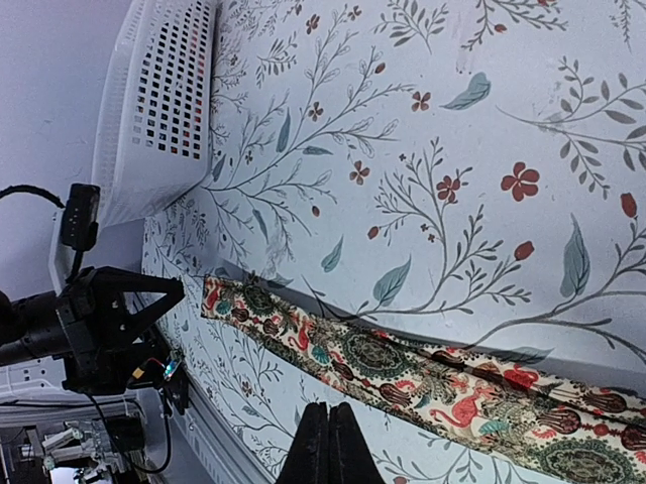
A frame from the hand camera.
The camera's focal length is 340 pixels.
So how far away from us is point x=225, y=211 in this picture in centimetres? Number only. 31.5
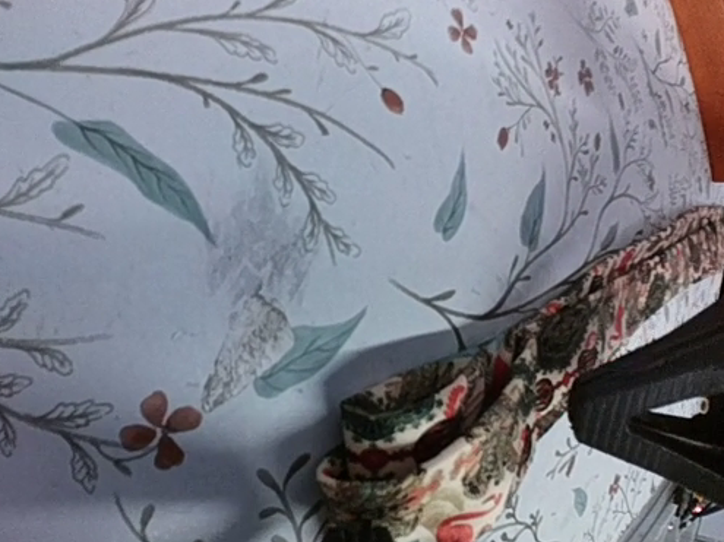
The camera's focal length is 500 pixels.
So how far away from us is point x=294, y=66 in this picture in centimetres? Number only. 9.9
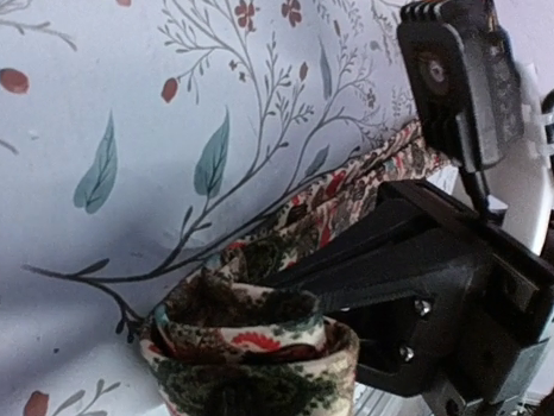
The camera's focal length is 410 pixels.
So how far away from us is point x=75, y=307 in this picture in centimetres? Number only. 9.6
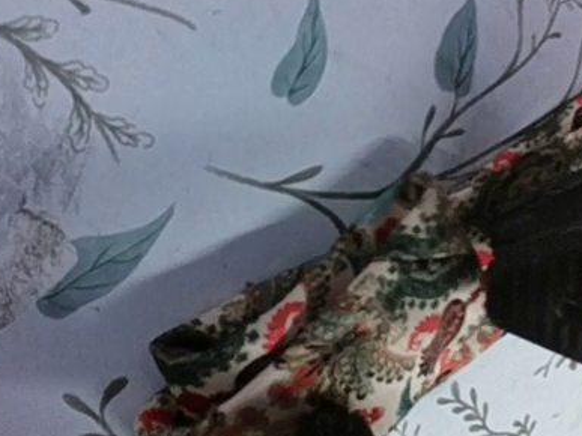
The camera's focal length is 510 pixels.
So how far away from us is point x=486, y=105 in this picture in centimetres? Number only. 12.9
